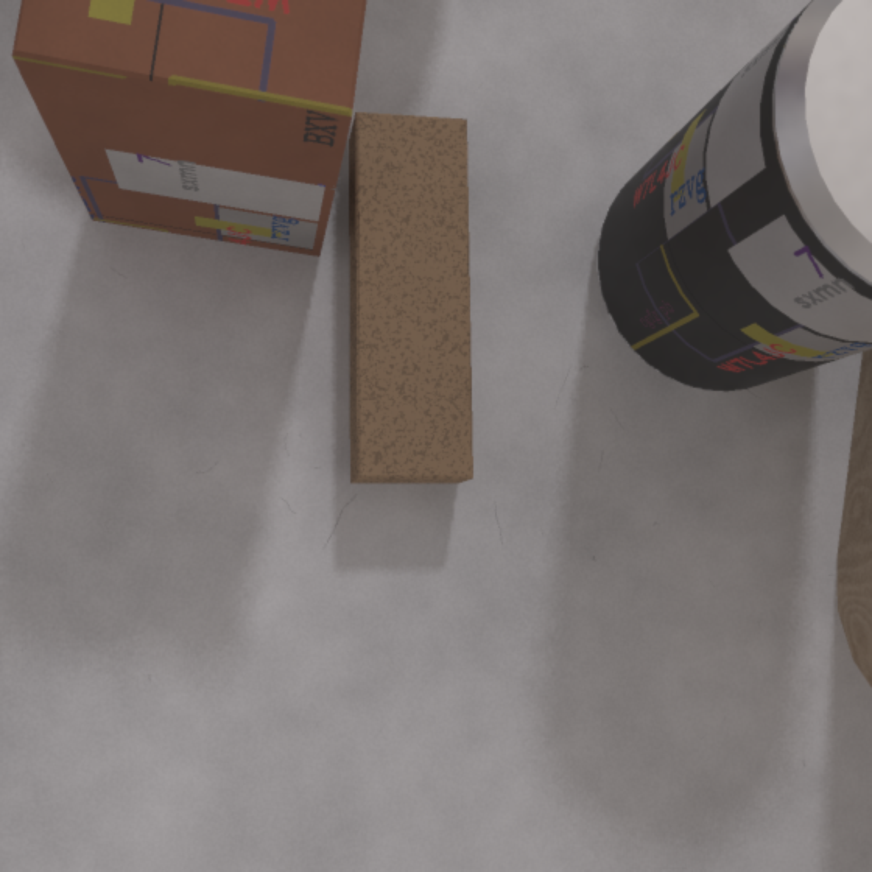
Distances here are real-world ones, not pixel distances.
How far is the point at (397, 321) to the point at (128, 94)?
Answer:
9.4 centimeters.
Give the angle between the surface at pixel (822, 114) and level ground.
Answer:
0°.
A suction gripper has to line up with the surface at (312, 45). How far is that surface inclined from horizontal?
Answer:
0°.
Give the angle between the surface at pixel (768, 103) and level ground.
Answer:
88°.
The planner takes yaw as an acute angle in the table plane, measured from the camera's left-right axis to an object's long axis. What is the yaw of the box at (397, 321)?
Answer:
89°.
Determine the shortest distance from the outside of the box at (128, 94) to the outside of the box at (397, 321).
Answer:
0.5 centimeters.
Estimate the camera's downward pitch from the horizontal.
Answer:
78°.
